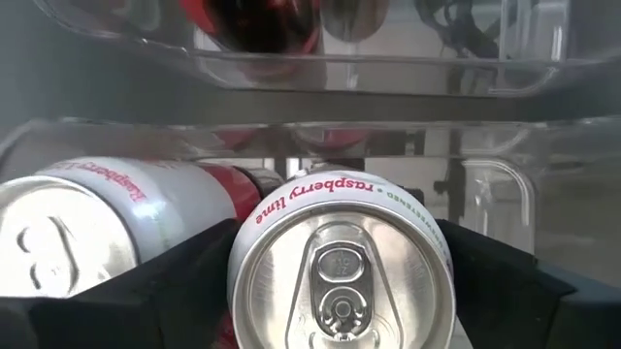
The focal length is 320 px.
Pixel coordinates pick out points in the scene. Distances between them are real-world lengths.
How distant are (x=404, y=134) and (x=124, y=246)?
0.16 metres

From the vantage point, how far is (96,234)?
8.0 cm

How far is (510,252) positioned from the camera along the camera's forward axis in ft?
0.25

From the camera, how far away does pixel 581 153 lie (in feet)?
0.61

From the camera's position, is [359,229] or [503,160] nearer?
[359,229]

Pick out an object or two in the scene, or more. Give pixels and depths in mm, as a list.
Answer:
- pink can [88,228]: 81 mm

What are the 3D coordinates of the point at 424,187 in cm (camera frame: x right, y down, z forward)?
(6.9, 0.6, 19.4)

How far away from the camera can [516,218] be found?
0.19 m

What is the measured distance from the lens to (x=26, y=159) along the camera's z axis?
222 mm

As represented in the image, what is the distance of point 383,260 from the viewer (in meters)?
0.08

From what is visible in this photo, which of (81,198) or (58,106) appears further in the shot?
(58,106)

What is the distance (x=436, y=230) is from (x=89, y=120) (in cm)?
23.6

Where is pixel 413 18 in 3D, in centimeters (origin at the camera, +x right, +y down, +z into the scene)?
(6.2, -9.8, 19.2)

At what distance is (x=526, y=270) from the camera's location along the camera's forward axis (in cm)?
6.7

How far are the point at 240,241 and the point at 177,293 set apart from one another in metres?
0.02

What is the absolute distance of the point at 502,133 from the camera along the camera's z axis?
0.19 meters

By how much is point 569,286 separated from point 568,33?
192 mm

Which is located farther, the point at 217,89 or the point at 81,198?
the point at 217,89
